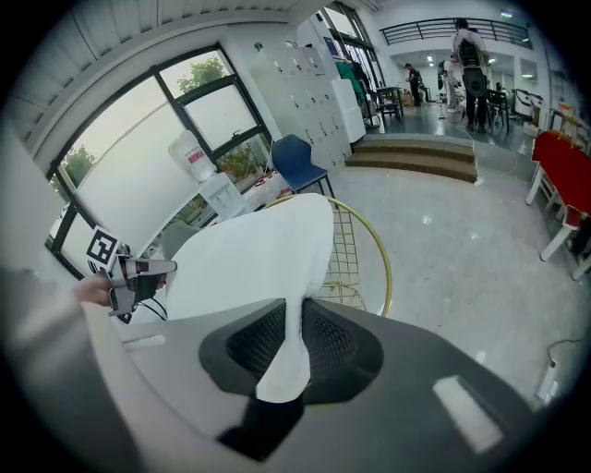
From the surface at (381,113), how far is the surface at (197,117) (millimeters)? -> I get 3559 mm.
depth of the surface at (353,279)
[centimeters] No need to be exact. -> It's about 88 cm away.
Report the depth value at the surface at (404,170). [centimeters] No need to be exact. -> The camera is 141 cm from the surface at (404,170).
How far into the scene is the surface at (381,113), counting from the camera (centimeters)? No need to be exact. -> Approximately 227 cm.
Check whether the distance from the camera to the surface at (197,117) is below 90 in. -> yes
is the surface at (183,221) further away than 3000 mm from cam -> no
